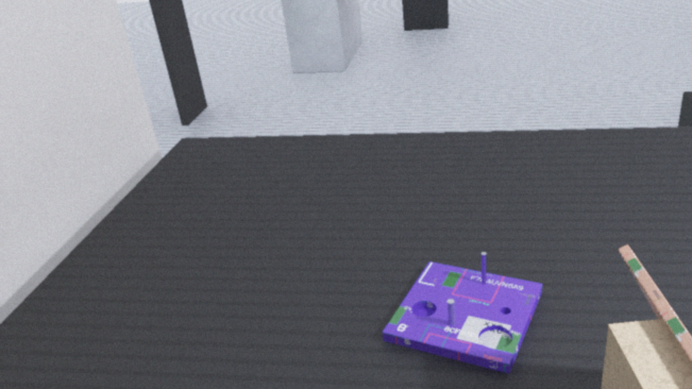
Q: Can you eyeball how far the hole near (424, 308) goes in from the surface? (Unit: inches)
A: around 0.4 in
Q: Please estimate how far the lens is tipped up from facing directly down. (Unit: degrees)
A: around 61 deg
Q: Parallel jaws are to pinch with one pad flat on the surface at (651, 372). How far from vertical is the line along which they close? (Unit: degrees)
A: around 0 deg
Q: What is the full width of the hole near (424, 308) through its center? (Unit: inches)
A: around 0.9 in
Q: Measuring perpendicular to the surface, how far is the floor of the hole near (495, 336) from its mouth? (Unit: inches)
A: around 0.2 in
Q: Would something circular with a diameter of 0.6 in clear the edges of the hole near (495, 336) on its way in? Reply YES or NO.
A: YES
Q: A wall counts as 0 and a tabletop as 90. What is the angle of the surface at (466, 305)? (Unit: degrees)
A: around 90 deg
